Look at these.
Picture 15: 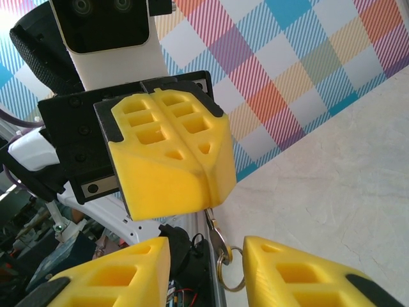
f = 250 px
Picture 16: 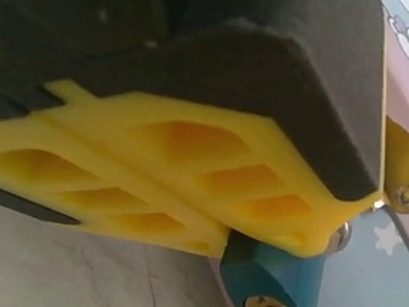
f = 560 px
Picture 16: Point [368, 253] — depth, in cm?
I'd estimate 11.8 centimeters.

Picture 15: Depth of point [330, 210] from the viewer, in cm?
Around 45.3 centimeters.

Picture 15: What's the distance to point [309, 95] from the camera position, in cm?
Around 70.7 centimeters.

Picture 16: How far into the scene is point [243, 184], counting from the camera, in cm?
It's 6.5 centimeters away.

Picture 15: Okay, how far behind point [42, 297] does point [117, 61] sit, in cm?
Around 7.7 centimeters deeper.

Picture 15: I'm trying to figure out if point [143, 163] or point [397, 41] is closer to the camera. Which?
point [143, 163]

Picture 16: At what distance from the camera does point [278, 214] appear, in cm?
Estimated at 7.4 centimeters.

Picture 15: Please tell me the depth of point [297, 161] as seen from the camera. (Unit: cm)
Roughly 62.5 centimeters.

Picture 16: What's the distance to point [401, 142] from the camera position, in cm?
It's about 10.8 centimeters away.

